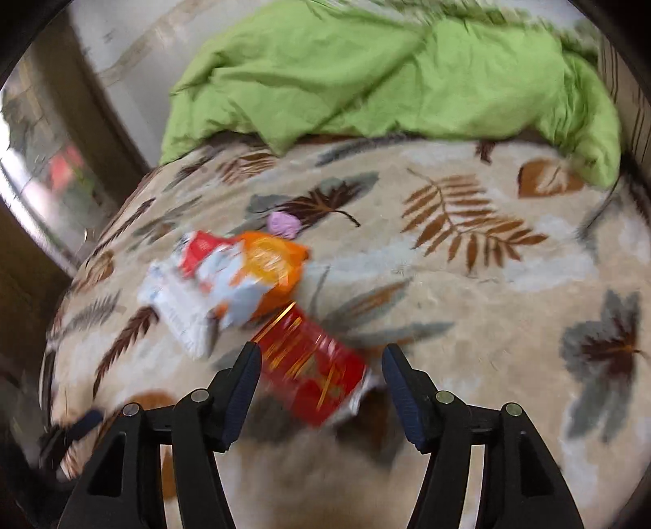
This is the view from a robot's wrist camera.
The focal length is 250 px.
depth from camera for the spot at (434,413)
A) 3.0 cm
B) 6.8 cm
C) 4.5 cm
B
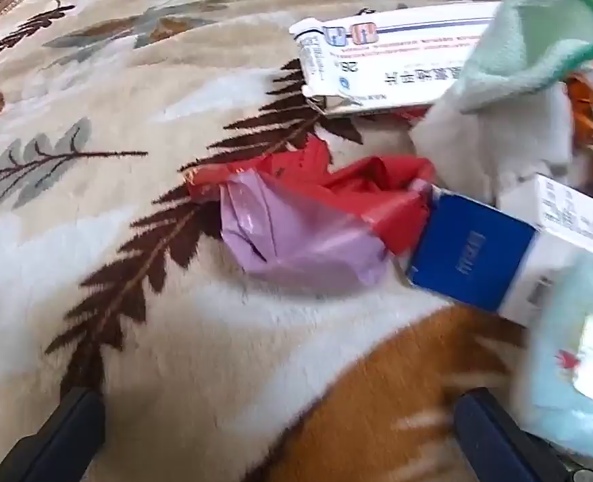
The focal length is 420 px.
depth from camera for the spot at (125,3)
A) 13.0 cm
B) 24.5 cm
B
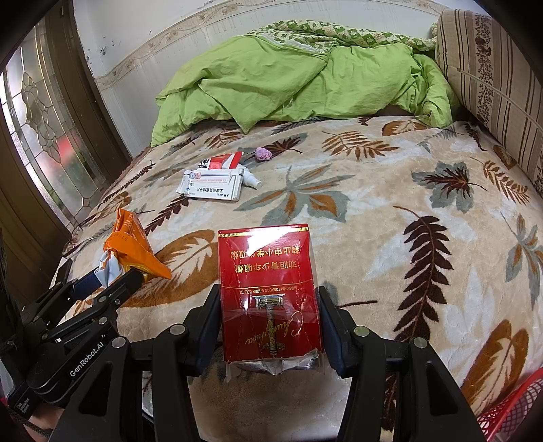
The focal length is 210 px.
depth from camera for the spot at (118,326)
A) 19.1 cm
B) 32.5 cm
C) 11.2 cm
A
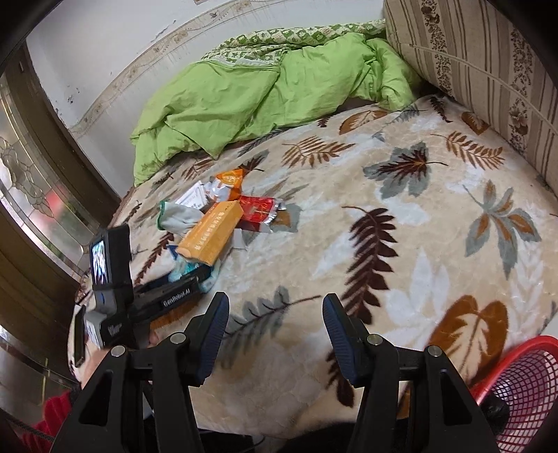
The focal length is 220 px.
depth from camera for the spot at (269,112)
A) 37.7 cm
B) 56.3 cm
B
